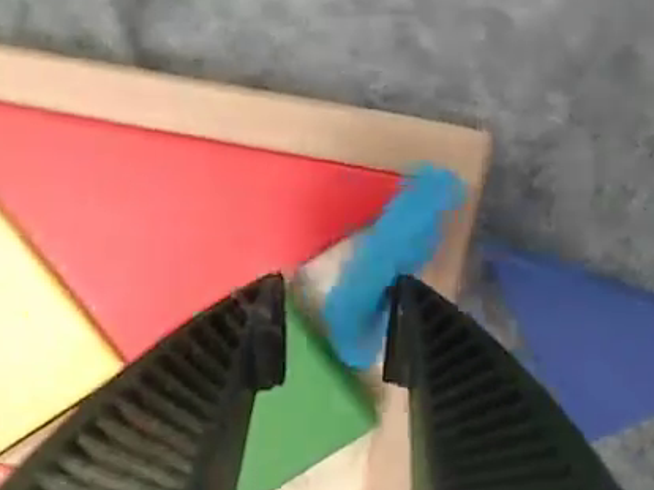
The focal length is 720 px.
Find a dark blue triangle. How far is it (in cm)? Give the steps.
Location: (624, 354)
Opposite edges: (596, 438), (643, 291)
Apparent span = sqrt((643 - 596)**2 + (438 - 291)**2) = 154 px
Real span ~ 3.3 cm
Distance = focal length * real span / apparent span = 720 * 3.3 / 154 = 15.4 cm
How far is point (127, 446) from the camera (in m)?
0.09
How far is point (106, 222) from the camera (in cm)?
13.9
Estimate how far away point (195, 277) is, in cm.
14.1
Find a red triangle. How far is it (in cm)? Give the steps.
Location: (154, 223)
Opposite edges: (117, 347), (156, 131)
Apparent span = sqrt((156 - 117)**2 + (347 - 131)**2) = 219 px
Real span ~ 4.4 cm
Distance = focal length * real span / apparent span = 720 * 4.4 / 219 = 14.5 cm
